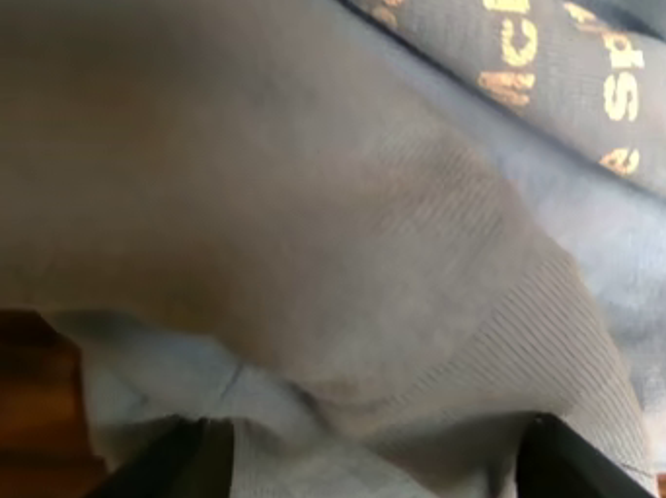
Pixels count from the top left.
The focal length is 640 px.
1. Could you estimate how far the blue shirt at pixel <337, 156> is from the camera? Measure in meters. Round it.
0.08 m
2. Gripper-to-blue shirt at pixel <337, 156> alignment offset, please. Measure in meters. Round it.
Left by 0.00 m, up by 0.04 m
